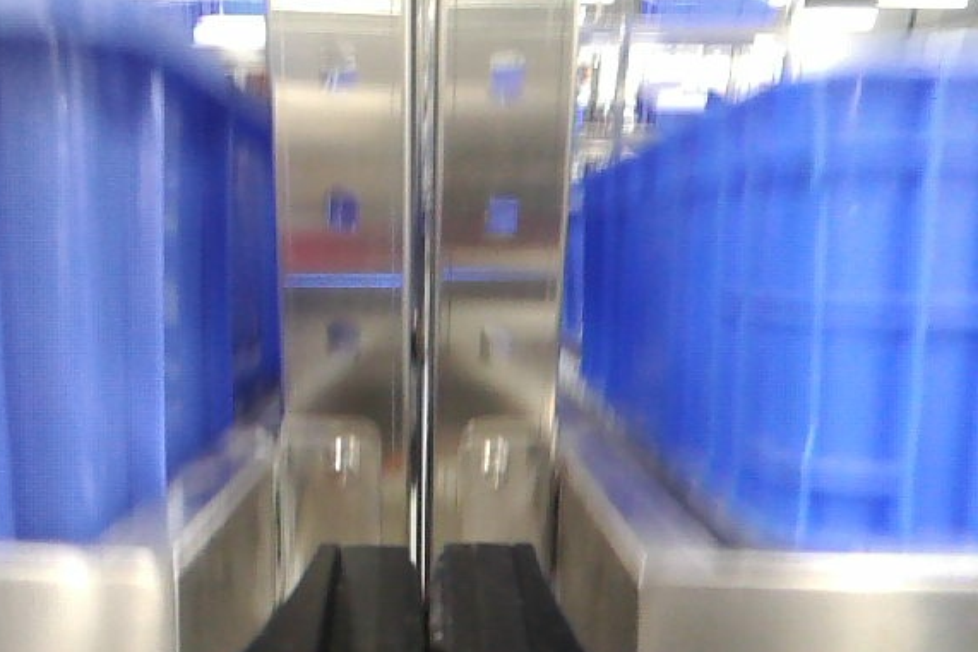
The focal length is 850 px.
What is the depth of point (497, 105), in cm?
29.9
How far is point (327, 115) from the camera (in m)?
0.284
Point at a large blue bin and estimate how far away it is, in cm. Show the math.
Location: (800, 238)
Endpoints: (780, 88), (780, 545)
Span in pixels = 545 - 88 = 457 px
Physical span ≈ 14.7 cm
Depth = focal length * physical span / span in pixels = 850 * 14.7 / 457 = 27.3 cm
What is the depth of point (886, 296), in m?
0.268
